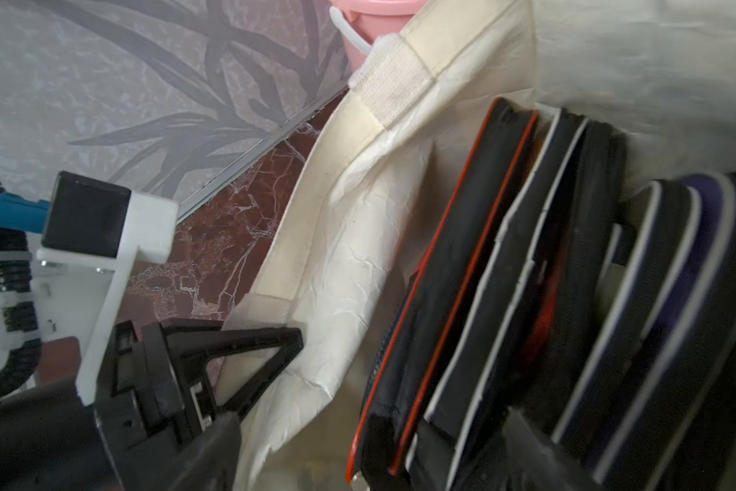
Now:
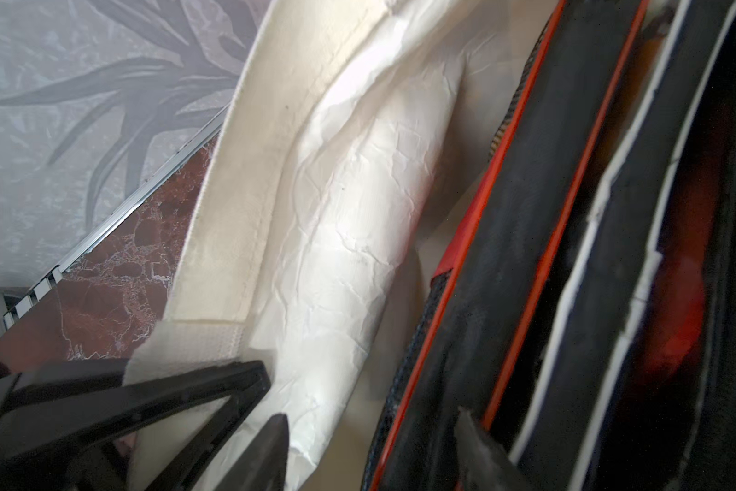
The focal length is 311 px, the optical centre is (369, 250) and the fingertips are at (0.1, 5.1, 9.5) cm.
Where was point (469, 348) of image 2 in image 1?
[430, 307]
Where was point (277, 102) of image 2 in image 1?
[322, 171]
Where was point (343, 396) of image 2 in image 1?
[350, 352]
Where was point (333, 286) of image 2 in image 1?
[346, 282]
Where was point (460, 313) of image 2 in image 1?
[425, 290]
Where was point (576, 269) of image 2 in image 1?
[488, 267]
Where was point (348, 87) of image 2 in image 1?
[361, 164]
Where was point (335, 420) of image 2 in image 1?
[345, 368]
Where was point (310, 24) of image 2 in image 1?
[343, 133]
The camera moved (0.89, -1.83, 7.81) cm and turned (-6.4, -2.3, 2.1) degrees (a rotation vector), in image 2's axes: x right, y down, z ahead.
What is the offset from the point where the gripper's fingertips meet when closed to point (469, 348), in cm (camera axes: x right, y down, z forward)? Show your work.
Match in image 1: (430, 307)
Lens distortion: small
Without the rotation = (430, 307) rotated by (6.4, 2.3, -2.1) degrees = (444, 270)
Parallax in y = 270 − 348 = -78 px
Pixels from centre = 270 − 250 = 20 px
Depth = (focal length × move down − pixels from centre × move ahead) ÷ parallax = (311 × (-1.83) − 20 × 7.81) ÷ (-78) = (-569.13 − 156.2) ÷ (-78) = -725.33 ÷ (-78) = 9.3 cm
Right of the camera ≈ 3.0 cm
Down from the camera ≈ 2.7 cm
From the fingertips = (right, down, depth) − fingertips = (3.0, 2.7, 9.3) − (0.1, 5.1, 9.5) = (2.9, -2.4, -0.2) cm
Between the fingers? no
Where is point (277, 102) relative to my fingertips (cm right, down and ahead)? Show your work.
Match in image 1: (322, 171)
Lens distortion: small
Without the rotation = (322, 171) rotated by (6.4, 2.3, -2.1) degrees = (330, 135)
Parallax in x = 330 − 277 = 53 px
Pixels from centre = 330 − 369 = -39 px
Depth = (focal length × move right − pixels from centre × move ahead) ÷ parallax = (311 × 0.89 − (-39) × 7.81) ÷ 53 = (276.79 − (-304.59)) ÷ 53 = 581.38 ÷ 53 = 11.0 cm
Right of the camera ≈ -3.3 cm
Down from the camera ≈ -4.9 cm
From the fingertips = (right, down, depth) − fingertips = (-3.3, -4.9, 11.0) − (0.1, 5.1, 9.5) = (-3.4, -10.0, 1.5) cm
Between the fingers? no
